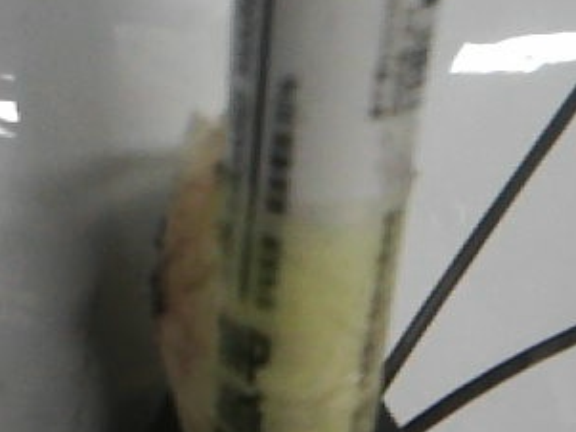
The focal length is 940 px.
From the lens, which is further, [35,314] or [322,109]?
[35,314]

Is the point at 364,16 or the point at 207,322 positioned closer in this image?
the point at 364,16

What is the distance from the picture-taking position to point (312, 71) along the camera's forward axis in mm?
68

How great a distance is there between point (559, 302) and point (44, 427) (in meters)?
0.08

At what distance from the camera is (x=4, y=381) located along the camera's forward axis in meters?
0.11

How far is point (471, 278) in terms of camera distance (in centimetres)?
13.5

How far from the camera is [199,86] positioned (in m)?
0.11

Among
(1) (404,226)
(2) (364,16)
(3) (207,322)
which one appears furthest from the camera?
(1) (404,226)

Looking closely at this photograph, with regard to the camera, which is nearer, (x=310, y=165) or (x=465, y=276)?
(x=310, y=165)

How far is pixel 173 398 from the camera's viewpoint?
0.339 ft

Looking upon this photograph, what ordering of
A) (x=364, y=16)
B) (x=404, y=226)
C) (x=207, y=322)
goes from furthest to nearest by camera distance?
(x=404, y=226) > (x=207, y=322) > (x=364, y=16)

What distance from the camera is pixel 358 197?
0.07m

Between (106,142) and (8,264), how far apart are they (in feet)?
0.06

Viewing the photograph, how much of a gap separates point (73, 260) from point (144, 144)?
0.61 inches

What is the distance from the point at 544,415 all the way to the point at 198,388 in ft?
0.25

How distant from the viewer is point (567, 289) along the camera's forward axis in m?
0.14

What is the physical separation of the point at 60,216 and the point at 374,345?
40mm

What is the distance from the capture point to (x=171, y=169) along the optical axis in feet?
0.36

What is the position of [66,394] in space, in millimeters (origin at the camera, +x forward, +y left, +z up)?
(112, 26, -21)

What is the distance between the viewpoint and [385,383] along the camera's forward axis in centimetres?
13.3

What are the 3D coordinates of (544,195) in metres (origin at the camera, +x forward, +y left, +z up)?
(0.137, -0.037, 0.003)

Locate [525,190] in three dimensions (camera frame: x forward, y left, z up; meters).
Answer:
(0.135, -0.034, 0.004)
